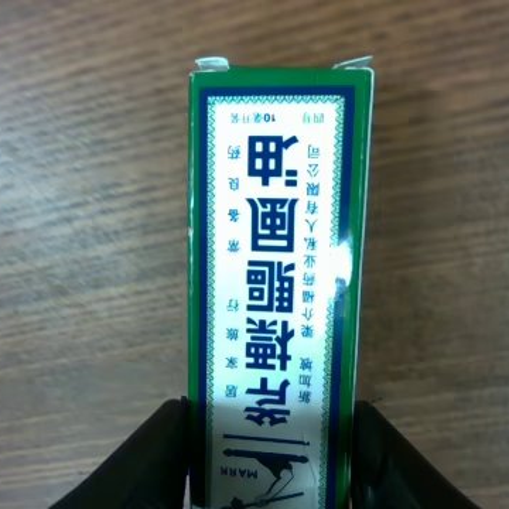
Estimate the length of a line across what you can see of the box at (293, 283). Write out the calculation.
Real span ~ 2.9 cm
Opposite edges: (190, 282), (360, 284)
Apparent span = sqrt((360 - 190)**2 + (284 - 282)**2) = 170 px
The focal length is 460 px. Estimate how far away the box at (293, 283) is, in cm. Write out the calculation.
Depth = focal length * real span / apparent span = 460 * 2.9 / 170 = 7.8 cm
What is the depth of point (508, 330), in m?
0.10
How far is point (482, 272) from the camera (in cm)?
10.4
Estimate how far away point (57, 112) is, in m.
0.11
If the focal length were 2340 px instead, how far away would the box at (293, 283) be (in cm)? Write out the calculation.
Depth = focal length * real span / apparent span = 2340 * 2.9 / 170 = 39.9 cm
